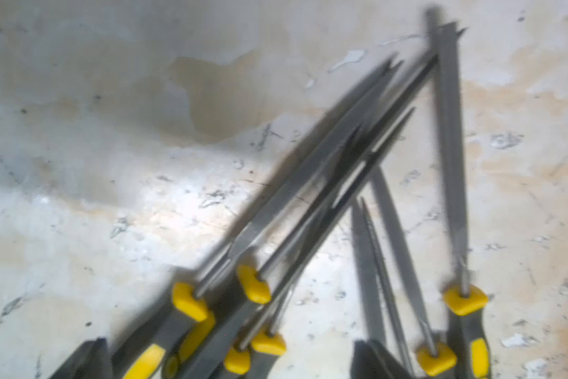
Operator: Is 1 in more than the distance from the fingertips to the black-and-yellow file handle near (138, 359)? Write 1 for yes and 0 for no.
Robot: 0
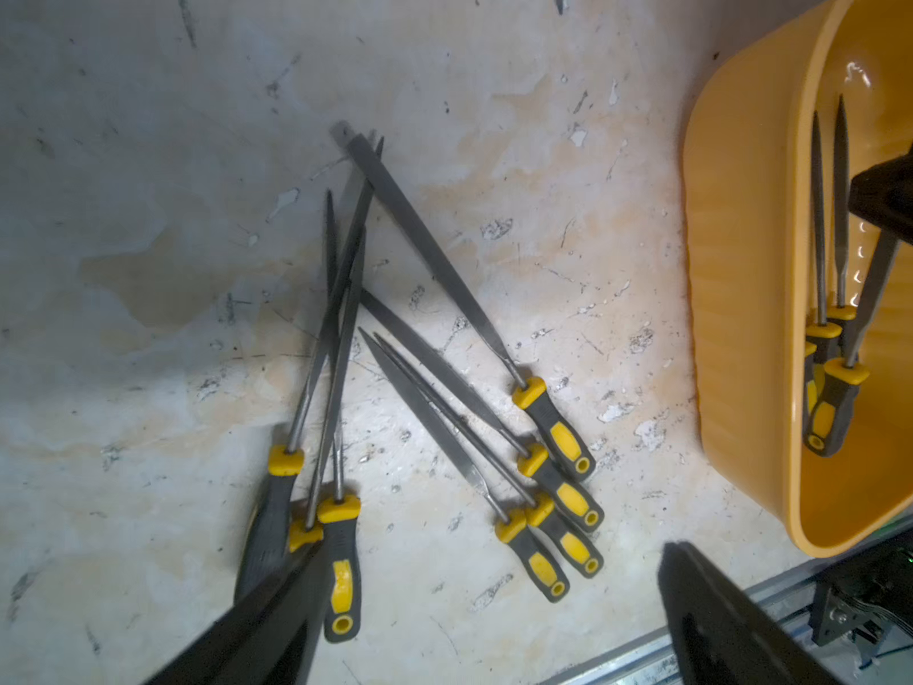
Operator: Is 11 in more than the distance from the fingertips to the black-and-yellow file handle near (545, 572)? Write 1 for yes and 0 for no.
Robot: 1
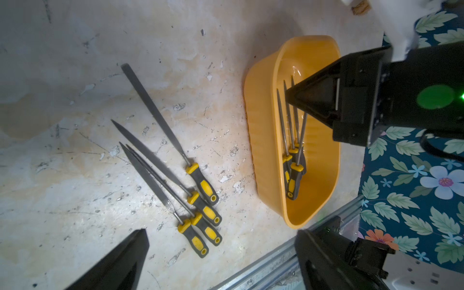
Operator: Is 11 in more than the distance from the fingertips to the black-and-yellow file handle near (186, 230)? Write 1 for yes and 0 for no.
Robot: 1
